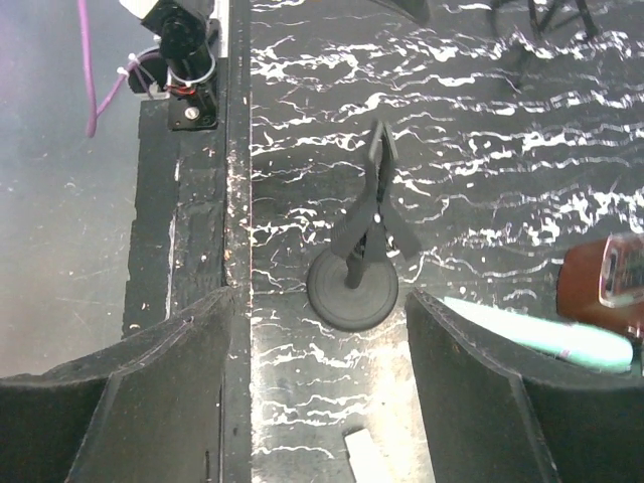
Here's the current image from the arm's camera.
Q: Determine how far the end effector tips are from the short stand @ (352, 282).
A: around 11.8in
